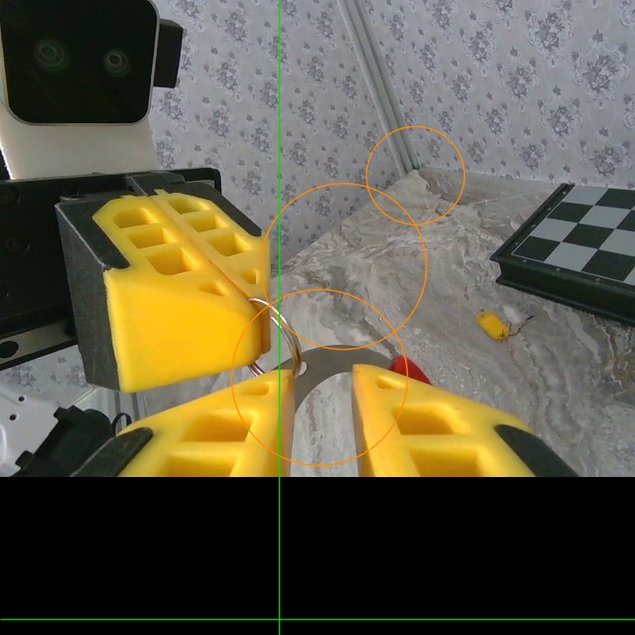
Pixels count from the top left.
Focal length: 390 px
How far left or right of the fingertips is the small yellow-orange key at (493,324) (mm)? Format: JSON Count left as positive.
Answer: {"left_mm": -205}
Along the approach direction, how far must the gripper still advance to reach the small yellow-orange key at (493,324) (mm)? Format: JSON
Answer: {"value_mm": 297}
